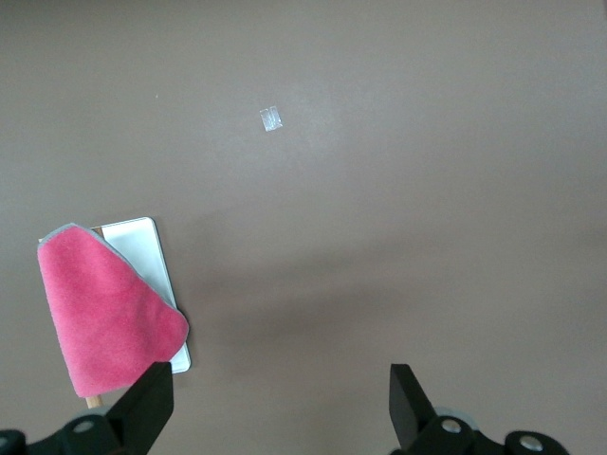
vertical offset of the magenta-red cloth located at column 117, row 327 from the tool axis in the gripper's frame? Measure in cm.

7.6 cm down

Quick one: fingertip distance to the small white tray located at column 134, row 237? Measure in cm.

44.1 cm

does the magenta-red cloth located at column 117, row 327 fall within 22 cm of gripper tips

no

